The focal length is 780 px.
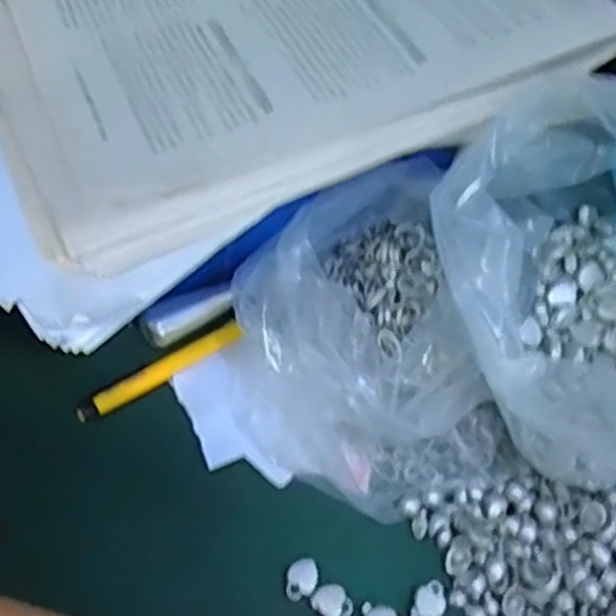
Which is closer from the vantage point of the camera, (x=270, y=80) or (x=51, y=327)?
(x=51, y=327)

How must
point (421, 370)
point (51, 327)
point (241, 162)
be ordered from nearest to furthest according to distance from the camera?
point (51, 327) < point (241, 162) < point (421, 370)

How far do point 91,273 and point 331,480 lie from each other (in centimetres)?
14.9

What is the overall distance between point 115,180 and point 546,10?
212mm

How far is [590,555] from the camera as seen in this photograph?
0.349 meters

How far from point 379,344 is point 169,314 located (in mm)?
102

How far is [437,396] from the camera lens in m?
0.349

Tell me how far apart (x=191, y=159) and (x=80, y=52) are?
7.9 centimetres

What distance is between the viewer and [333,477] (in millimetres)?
365

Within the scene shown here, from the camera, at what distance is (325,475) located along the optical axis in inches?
14.37

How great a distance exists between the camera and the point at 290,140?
323mm

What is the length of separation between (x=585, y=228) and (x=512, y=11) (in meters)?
0.116

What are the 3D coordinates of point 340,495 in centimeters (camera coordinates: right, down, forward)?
(1.5, 8.6, 36.6)

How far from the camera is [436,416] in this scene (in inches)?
13.52

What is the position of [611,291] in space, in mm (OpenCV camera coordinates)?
(142, -8, 376)

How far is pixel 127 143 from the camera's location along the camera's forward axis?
318 millimetres

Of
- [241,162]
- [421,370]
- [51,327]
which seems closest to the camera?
[51,327]

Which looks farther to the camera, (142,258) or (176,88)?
(176,88)

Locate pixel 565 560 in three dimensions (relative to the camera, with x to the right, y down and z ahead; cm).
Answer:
(11.1, 10.9, 35.2)

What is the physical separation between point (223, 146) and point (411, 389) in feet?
0.439

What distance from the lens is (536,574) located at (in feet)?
1.146

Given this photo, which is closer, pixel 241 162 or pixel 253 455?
pixel 241 162

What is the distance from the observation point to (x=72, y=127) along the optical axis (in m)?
0.319
